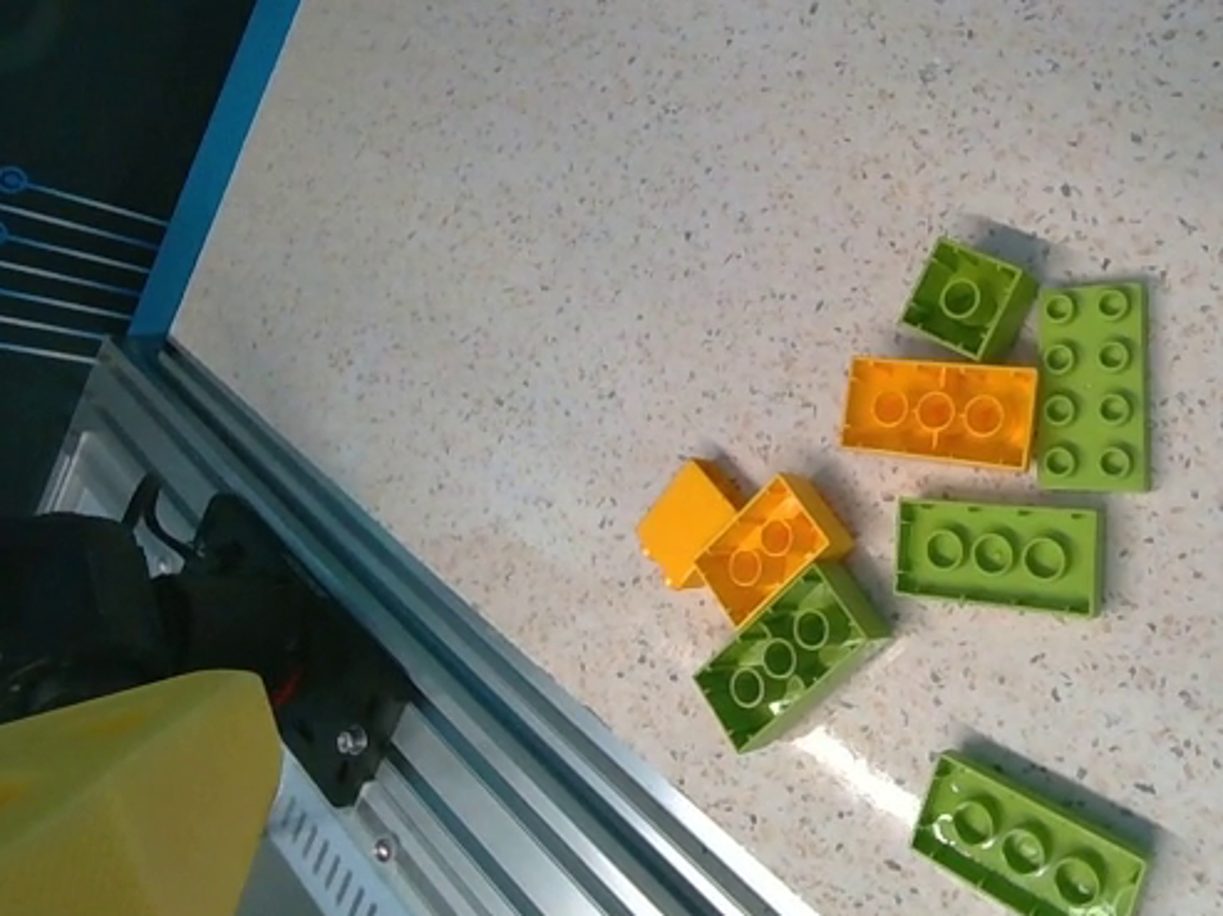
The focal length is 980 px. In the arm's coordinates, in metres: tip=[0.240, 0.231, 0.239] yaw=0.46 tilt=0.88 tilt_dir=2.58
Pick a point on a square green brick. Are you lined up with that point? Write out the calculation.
Square green brick: pixel (968, 304)
Going straight down, the gripper lands at: (1177, 643)
Error right in the picture: about -0.050 m
Error up in the picture: about 0.107 m
Picture right, in the arm's axes = (cos(yaw), sin(yaw)) = (cos(0.46), sin(0.46)) = (0.896, 0.444)
Picture up, in the arm's axes = (-sin(yaw), cos(yaw)) = (-0.444, 0.896)
Move = error right * picture right + error up * picture up = -0.050 * (0.896, 0.444) + 0.107 * (-0.444, 0.896) = (-0.092, 0.074) m
Goal = tip + move = (0.240, 0.231) + (-0.092, 0.074) = (0.148, 0.305) m
Length of the move = sqrt((-0.092)^2 + 0.074^2) = 0.118 m
Lined up (within 0.02 m)? 0.118 >= 0.02, so no
